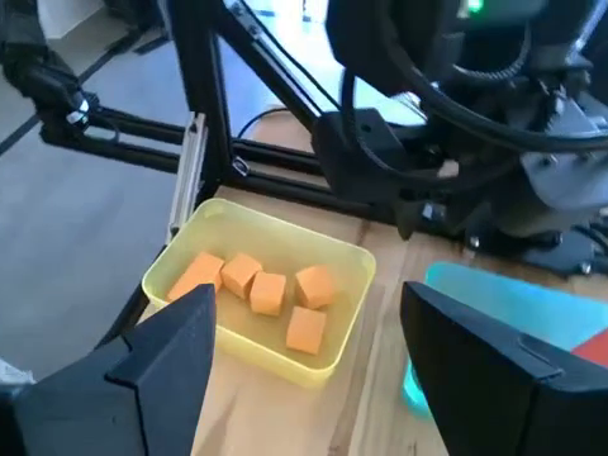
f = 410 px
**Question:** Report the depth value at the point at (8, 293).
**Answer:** About 137.9 cm.

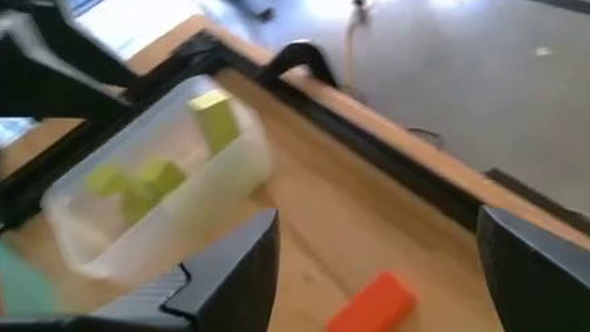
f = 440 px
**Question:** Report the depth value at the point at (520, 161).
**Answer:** About 129.4 cm.

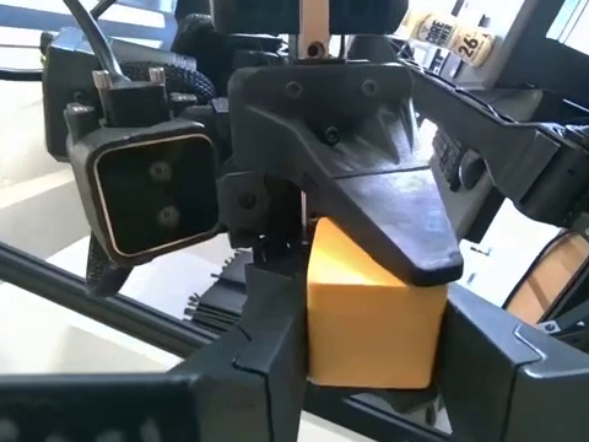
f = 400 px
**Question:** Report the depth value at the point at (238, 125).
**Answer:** About 12.8 cm.

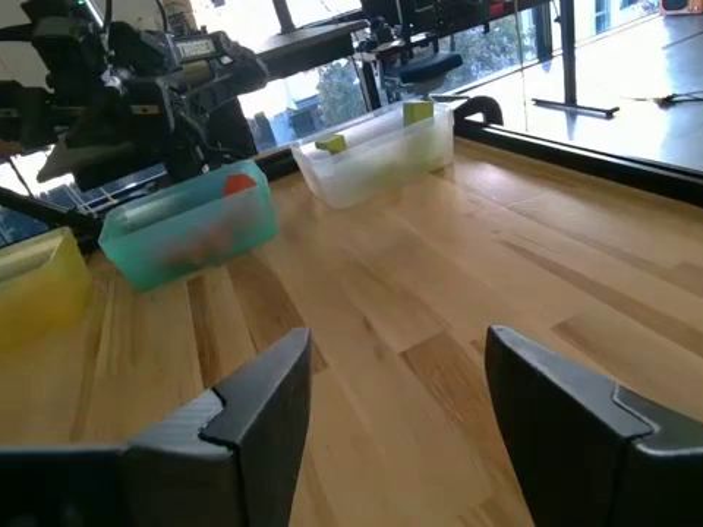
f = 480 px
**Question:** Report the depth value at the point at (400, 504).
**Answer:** About 23.5 cm.

